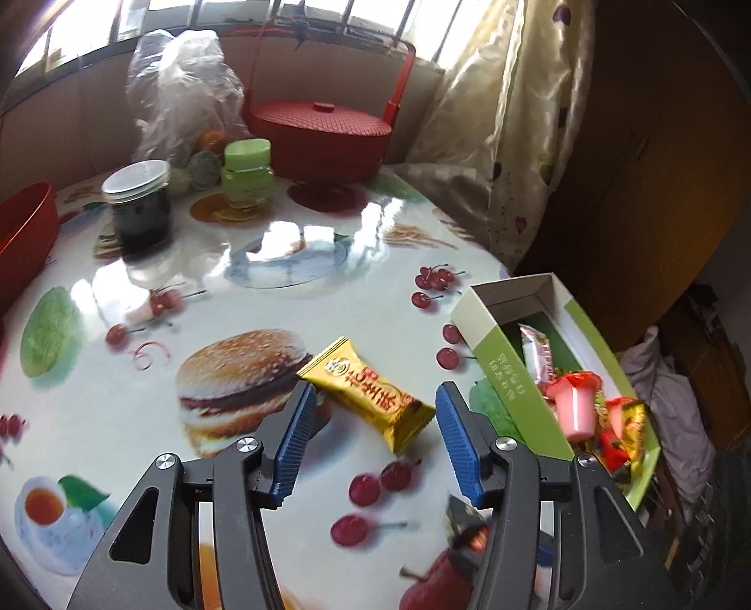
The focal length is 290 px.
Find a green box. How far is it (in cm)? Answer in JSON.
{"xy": [538, 301], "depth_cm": 29.2}
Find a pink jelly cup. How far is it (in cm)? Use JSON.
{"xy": [572, 392], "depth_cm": 16.3}
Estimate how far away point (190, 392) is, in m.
0.143
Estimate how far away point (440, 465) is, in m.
0.157
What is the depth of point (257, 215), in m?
0.264
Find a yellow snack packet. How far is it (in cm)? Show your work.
Pixel: (337, 369)
Edges: (319, 353), (417, 433)
Size in the image = √((417 - 319)² + (433 - 353)²) = 127 px
True size ≈ 7.8 cm
Distance = focal length × true size / size in the image = 290 × 7.8 / 127 = 17.8 cm
